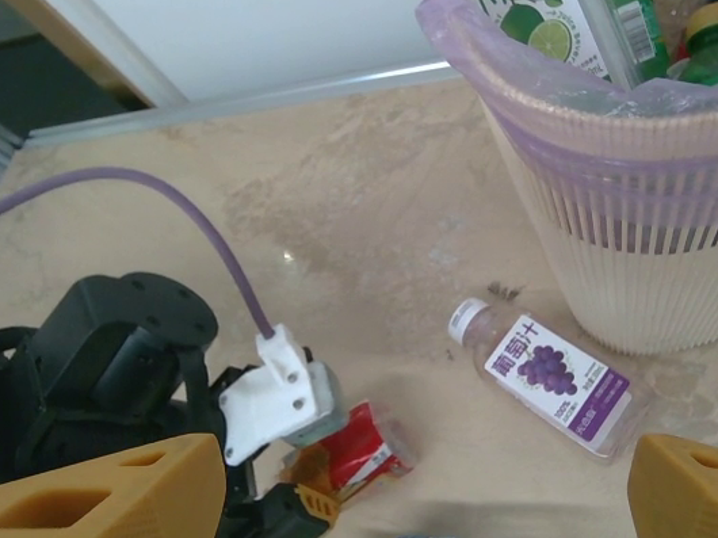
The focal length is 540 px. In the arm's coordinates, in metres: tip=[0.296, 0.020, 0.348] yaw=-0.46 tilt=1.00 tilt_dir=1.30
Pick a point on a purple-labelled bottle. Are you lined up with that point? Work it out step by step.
Purple-labelled bottle: at (553, 380)
Going straight down, the gripper lands at: (562, 536)
Error right in the image ≈ 0.008 m
Error up in the image ≈ 0.101 m
Image right, in the arm's axes = (cos(yaw), sin(yaw)) = (cos(-0.46), sin(-0.46)) = (0.896, -0.444)
Image up, in the arm's axes = (-sin(yaw), cos(yaw)) = (0.444, 0.896)
Move = error right × image right + error up × image up = 0.008 × (0.896, -0.444) + 0.101 × (0.444, 0.896) = (0.052, 0.087) m
Goal = tip + move = (0.296, 0.020) + (0.052, 0.087) = (0.348, 0.107) m
Length of the move = √(0.052² + 0.087²) = 0.101 m
Lined up (within 0.02 m)? 0.101 ≥ 0.02, so no
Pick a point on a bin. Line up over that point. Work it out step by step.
Bin: at (669, 255)
Going straight down, the gripper lands at: (562, 536)
Error right in the image ≈ 0.075 m
Error up in the image ≈ 0.112 m
Image right, in the arm's axes = (cos(yaw), sin(yaw)) = (cos(-0.46), sin(-0.46)) = (0.896, -0.444)
Image up, in the arm's axes = (-sin(yaw), cos(yaw)) = (0.444, 0.896)
Move = error right × image right + error up × image up = 0.075 × (0.896, -0.444) + 0.112 × (0.444, 0.896) = (0.117, 0.067) m
Goal = tip + move = (0.296, 0.020) + (0.117, 0.067) = (0.413, 0.087) m
Length of the move = √(0.117² + 0.067²) = 0.135 m
Lined up to begin with (within 0.02 m)? 0.135 ≥ 0.02, so no
